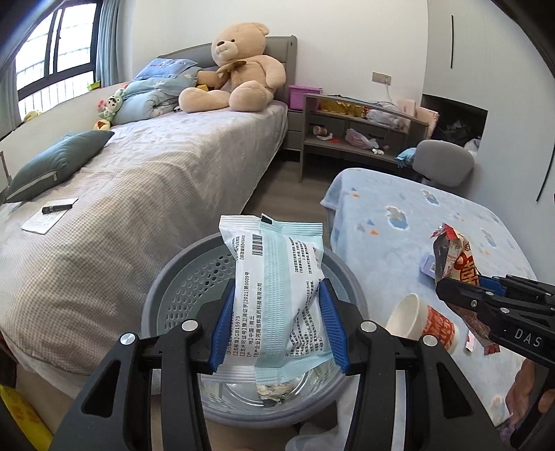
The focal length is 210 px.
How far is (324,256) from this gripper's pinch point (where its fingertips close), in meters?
0.164

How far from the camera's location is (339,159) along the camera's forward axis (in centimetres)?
163.2

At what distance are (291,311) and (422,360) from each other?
0.069 meters

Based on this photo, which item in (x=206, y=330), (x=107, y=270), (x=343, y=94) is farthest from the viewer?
(x=343, y=94)

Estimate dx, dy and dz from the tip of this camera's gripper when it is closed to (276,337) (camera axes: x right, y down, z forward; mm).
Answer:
(-1, 15, -32)

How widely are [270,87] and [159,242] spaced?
50.37 inches

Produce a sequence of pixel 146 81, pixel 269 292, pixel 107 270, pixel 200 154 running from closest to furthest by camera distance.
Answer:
pixel 269 292
pixel 107 270
pixel 200 154
pixel 146 81

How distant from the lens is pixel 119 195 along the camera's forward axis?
333 millimetres

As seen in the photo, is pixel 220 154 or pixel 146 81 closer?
pixel 220 154

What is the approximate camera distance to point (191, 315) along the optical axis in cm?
30.5

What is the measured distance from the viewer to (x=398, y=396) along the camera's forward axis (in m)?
0.159

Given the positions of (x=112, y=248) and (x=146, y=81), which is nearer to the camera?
(x=112, y=248)

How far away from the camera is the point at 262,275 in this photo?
112mm

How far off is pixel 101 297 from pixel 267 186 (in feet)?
3.897

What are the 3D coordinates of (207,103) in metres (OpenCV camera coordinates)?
(-0.426, -0.801, 1.055)

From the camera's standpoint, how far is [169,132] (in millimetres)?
660

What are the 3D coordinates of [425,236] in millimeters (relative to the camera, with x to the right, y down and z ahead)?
(307, -1, 370)

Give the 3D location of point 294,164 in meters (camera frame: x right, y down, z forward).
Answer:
(0.124, -0.576, 1.632)

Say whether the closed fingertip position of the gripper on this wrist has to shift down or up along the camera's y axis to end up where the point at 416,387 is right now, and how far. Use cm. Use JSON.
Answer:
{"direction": "down", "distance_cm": 1.9}

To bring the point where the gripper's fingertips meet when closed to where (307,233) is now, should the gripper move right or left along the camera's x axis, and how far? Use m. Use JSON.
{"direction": "right", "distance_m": 0.021}

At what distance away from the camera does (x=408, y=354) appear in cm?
6.3

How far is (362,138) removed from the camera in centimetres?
117.9

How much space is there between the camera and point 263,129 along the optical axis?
1011 millimetres

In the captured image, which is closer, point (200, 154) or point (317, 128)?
point (200, 154)

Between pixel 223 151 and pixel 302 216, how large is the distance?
591 millimetres

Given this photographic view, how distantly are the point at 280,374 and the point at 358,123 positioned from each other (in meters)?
1.664

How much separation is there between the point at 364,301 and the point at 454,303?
0.119m
